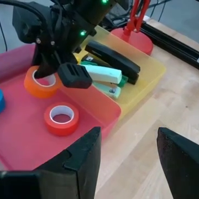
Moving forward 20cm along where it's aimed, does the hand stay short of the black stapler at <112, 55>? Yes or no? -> yes
